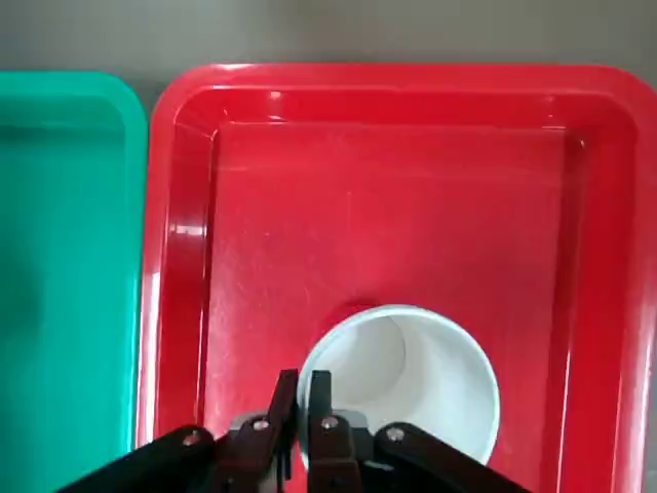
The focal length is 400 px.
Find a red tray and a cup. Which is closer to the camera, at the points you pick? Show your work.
Red tray: pixel (482, 195), depth ≈ 22.4 cm
Cup: pixel (402, 364), depth ≈ 19.2 cm
Comparison: 19.2 < 22.4
Closer: cup
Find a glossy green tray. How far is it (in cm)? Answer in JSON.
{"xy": [72, 127], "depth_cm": 25.4}
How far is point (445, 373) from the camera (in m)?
0.167
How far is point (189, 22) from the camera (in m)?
0.245
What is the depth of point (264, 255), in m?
0.241
